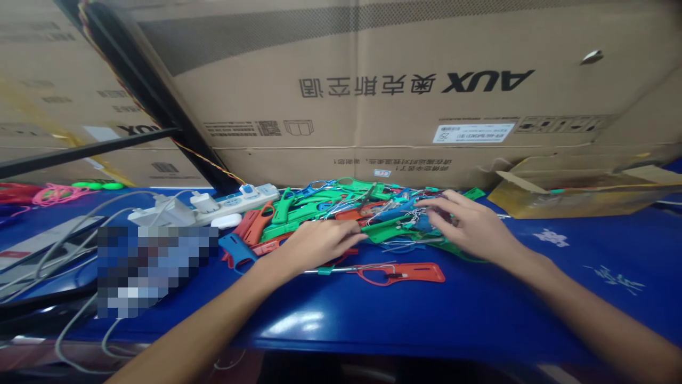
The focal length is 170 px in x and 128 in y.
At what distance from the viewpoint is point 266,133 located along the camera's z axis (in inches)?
15.03

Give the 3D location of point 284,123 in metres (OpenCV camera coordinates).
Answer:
(-0.131, -0.190, 0.362)

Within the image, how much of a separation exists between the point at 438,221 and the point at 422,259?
0.372ft

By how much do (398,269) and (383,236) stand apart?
0.07 m

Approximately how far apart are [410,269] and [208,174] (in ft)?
1.82

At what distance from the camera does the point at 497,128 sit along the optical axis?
1.139 ft

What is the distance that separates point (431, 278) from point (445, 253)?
0.232 feet

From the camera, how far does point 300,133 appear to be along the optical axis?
37.7 cm

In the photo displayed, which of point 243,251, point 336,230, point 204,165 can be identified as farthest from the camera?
point 204,165

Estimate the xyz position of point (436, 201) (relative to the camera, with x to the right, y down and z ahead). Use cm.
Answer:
(12.8, 1.8, 24.5)

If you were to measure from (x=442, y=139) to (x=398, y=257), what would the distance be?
33.2 centimetres

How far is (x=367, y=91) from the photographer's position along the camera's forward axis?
308mm

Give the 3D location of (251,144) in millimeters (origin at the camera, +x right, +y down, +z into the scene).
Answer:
(-228, -149, 409)

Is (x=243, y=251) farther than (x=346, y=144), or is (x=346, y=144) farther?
(x=346, y=144)

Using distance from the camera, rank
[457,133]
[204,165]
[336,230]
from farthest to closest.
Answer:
[204,165]
[457,133]
[336,230]

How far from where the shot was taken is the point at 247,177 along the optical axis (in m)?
0.50

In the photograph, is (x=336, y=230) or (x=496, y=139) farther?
(x=496, y=139)

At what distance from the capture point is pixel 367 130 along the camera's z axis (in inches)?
14.46

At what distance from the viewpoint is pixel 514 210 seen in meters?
0.39

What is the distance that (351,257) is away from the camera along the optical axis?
299mm

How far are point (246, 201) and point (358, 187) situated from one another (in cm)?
28.5

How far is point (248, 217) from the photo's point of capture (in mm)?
391

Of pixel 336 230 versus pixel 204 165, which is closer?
pixel 336 230
